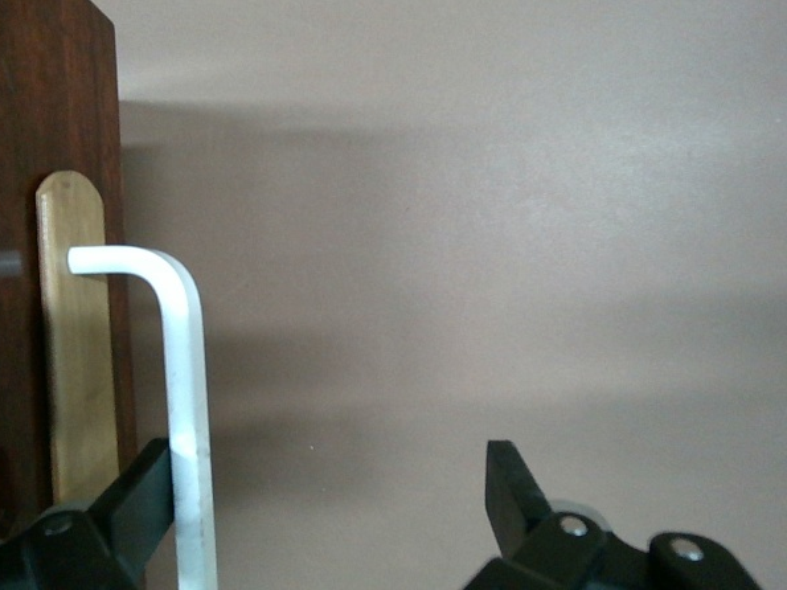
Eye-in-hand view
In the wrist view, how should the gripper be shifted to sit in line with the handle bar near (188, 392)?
3.8cm to the left / 3.4cm up

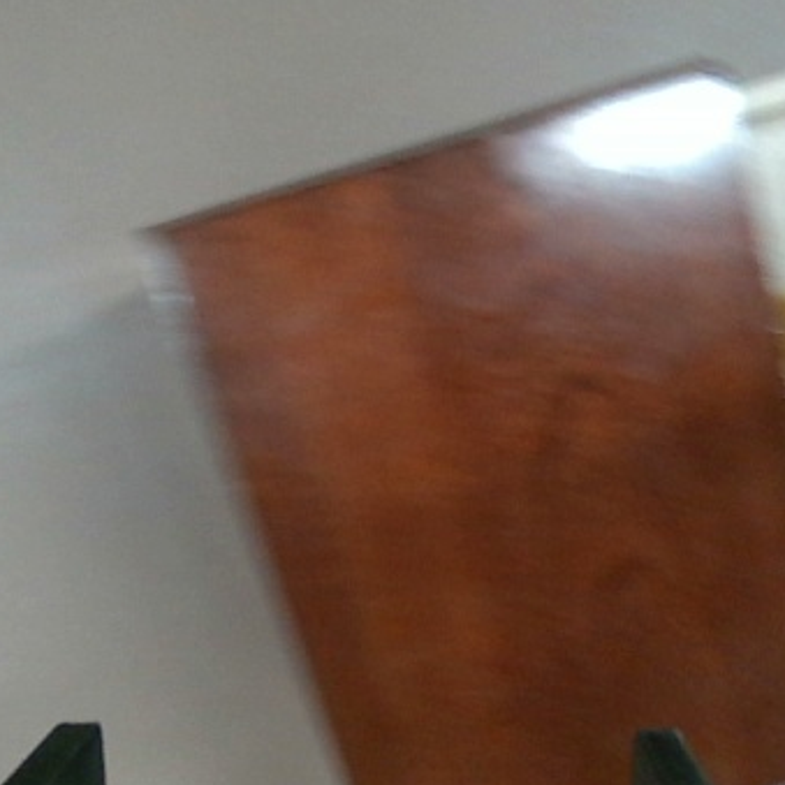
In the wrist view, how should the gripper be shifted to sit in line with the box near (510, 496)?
4.8cm to the right / 1.5cm up

